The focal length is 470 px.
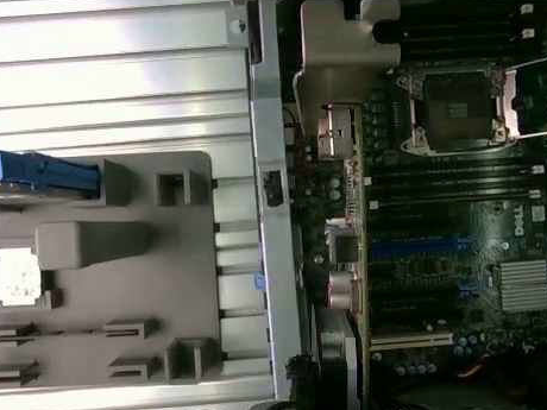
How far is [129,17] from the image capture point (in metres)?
0.446

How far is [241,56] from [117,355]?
295mm

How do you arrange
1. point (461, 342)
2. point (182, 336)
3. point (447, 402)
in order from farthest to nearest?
1. point (182, 336)
2. point (461, 342)
3. point (447, 402)

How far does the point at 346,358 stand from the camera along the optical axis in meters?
0.129

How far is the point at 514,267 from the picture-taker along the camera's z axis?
0.392 metres

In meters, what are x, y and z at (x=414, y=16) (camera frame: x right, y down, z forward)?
(0.123, -0.164, 0.408)

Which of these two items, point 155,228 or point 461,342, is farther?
point 155,228

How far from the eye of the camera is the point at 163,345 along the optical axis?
428mm

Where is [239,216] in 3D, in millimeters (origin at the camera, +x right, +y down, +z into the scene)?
(-30, 11, 435)

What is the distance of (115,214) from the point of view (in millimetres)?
438

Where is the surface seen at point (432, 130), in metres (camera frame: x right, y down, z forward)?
(0.139, -0.065, 0.403)

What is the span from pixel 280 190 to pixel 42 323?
11.68 inches

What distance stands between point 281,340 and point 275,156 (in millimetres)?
103

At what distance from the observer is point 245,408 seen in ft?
1.406

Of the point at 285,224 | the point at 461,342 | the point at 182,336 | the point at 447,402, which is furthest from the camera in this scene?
the point at 182,336

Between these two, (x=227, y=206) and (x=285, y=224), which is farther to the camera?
(x=227, y=206)

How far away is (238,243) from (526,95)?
289 millimetres

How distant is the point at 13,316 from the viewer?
43.3 cm

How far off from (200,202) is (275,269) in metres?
0.187

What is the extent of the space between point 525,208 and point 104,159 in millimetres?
364

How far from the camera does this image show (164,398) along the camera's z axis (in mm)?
435

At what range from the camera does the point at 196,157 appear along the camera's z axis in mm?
435

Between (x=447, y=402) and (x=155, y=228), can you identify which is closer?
(x=447, y=402)
